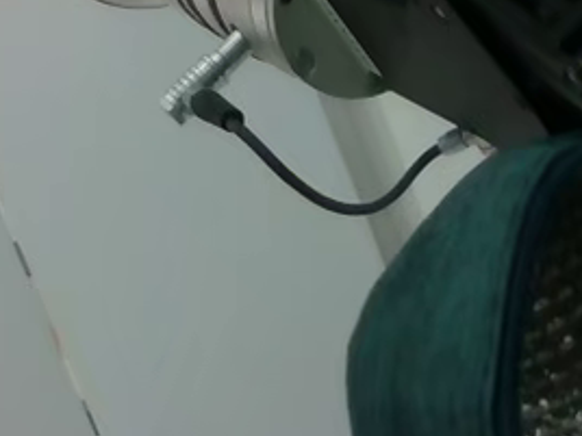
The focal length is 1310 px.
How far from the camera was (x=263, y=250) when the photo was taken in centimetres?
143.6

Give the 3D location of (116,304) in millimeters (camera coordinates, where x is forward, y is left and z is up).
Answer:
(1445, 193, -96)

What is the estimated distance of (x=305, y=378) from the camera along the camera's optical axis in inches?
57.29

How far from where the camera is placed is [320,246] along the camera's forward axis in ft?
4.703

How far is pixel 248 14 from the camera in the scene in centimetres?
37.9

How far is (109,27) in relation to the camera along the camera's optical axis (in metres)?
1.412

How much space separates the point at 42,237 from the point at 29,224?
0.020 metres

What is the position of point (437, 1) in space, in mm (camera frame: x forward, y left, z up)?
(285, -31, 46)

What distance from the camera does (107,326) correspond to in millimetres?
1448

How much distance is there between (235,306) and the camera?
1.445m

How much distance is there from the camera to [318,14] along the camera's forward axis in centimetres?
36.7

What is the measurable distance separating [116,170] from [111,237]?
74 millimetres

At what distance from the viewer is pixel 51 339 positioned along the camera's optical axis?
4.768ft

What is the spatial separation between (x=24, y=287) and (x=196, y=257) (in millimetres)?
192

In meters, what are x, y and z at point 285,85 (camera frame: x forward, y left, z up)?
(1.419, 0.006, 0.142)
